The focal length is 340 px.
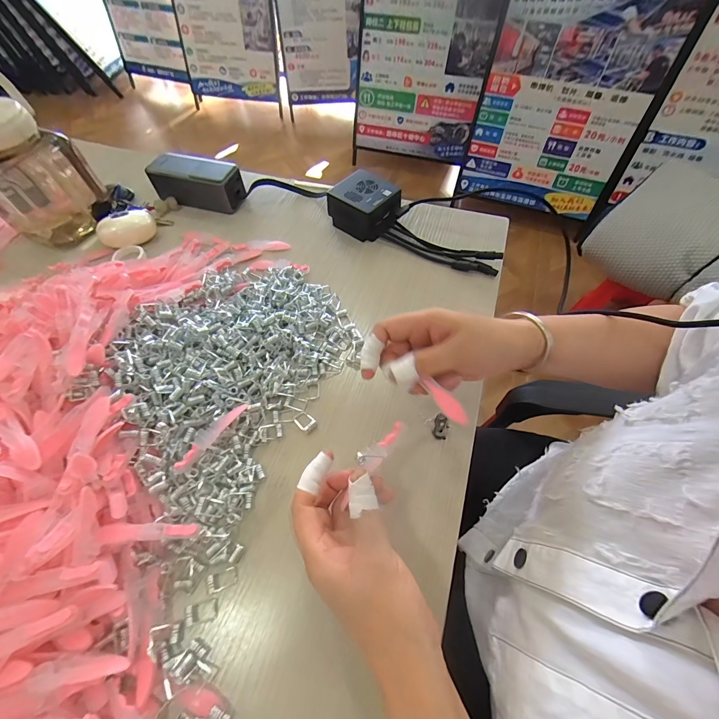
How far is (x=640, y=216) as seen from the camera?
0.96 meters

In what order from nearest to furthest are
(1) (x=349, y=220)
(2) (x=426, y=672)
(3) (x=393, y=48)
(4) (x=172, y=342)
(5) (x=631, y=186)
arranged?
1. (2) (x=426, y=672)
2. (4) (x=172, y=342)
3. (1) (x=349, y=220)
4. (5) (x=631, y=186)
5. (3) (x=393, y=48)

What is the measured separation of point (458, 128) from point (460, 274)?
1.52 metres

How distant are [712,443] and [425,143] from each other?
1820 mm

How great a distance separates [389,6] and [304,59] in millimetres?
595

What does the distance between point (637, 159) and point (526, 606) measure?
1666 millimetres

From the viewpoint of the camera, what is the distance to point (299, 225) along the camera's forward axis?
1.681 ft

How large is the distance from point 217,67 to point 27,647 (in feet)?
9.10

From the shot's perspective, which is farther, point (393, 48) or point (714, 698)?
point (393, 48)

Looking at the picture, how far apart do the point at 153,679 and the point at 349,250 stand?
0.47 metres

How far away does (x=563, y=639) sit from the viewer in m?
0.20

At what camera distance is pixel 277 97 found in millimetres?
2052

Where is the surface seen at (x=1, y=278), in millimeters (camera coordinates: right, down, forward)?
(-471, -107, 450)

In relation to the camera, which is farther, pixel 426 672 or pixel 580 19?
pixel 580 19

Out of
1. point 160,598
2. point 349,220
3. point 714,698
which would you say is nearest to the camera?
point 714,698

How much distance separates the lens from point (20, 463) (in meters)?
0.25

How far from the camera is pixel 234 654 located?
250 mm

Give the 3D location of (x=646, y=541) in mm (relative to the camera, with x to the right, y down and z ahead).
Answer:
(166, 105, 198)

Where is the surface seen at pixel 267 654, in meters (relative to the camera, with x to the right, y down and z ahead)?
(-0.068, 0.218, 0.252)

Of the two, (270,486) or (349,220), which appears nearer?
(270,486)

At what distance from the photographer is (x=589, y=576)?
20.7 cm

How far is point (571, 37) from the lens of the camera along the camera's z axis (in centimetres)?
114.7

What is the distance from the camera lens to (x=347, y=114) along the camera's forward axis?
204.1 cm
